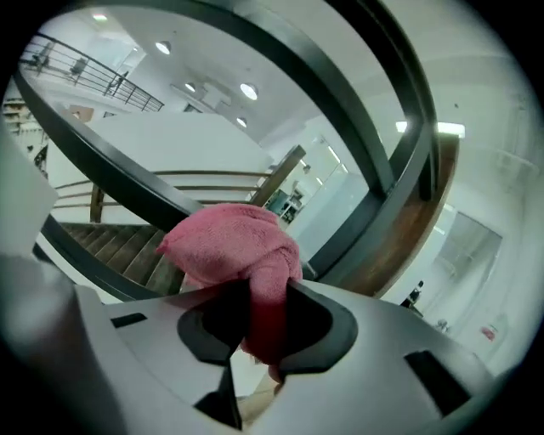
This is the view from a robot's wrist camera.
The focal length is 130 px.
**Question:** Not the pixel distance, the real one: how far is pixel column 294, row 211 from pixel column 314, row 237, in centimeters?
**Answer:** Just about 233.6 cm.

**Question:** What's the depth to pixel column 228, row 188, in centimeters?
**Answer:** Depth: 153.3 cm.

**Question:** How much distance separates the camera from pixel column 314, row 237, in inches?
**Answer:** Approximately 121.2 in.

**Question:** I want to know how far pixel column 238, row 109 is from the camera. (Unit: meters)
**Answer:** Somewhere near 5.085 m.

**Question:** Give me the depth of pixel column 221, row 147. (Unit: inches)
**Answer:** Its depth is about 53.9 in.

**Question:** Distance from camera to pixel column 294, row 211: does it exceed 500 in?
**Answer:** no

